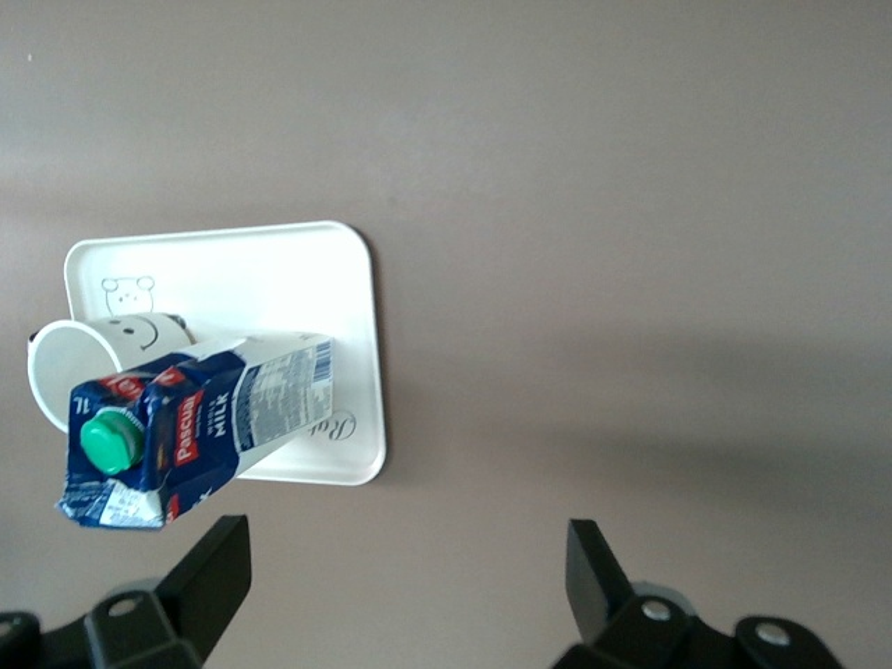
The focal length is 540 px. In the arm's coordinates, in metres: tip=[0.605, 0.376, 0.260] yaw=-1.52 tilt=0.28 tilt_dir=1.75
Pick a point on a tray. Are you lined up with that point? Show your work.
Tray: at (298, 278)
Where the gripper would land: (525, 364)
Gap right in the picture ≈ -0.188 m
Gap up in the picture ≈ 0.067 m
Picture right, in the arm's axes = (cos(yaw), sin(yaw)) = (cos(-1.52), sin(-1.52)) = (0.051, -0.999)
Picture up, in the arm's axes = (-sin(yaw), cos(yaw)) = (0.999, 0.051)
Move = gap right * picture right + gap up * picture up = -0.188 * (0.051, -0.999) + 0.067 * (0.999, 0.051) = (0.057, 0.191) m
New position = tip + move = (0.605, 0.376) + (0.057, 0.191) = (0.662, 0.567) m
Length of the move = sqrt(0.057^2 + 0.191^2) = 0.199 m
Lined up (within 0.02 m)? 0.199 >= 0.02, so no
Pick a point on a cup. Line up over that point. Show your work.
Cup: at (73, 351)
Where the gripper would land: (525, 364)
Gap right in the picture ≈ -0.375 m
Gap up in the picture ≈ 0.007 m
Picture right, in the arm's axes = (cos(yaw), sin(yaw)) = (cos(-1.52), sin(-1.52)) = (0.051, -0.999)
Picture up, in the arm's axes = (-sin(yaw), cos(yaw)) = (0.999, 0.051)
Move = gap right * picture right + gap up * picture up = -0.375 * (0.051, -0.999) + 0.007 * (0.999, 0.051) = (-0.012, 0.375) m
New position = tip + move = (0.605, 0.376) + (-0.012, 0.375) = (0.593, 0.751) m
Length of the move = sqrt((-0.012)^2 + 0.375^2) = 0.375 m
Already lined up (within 0.02 m)? 0.375 >= 0.02, so no
